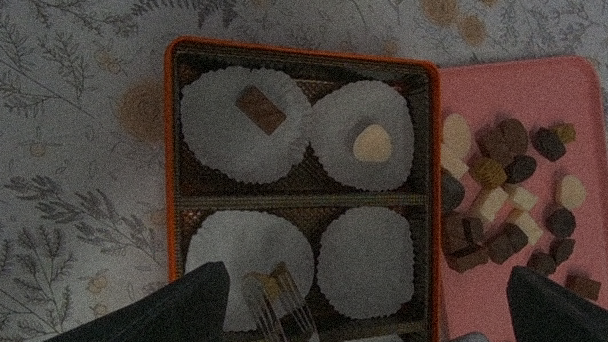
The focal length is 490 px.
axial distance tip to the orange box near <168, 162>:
147 millimetres
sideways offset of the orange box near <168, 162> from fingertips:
133 millimetres left
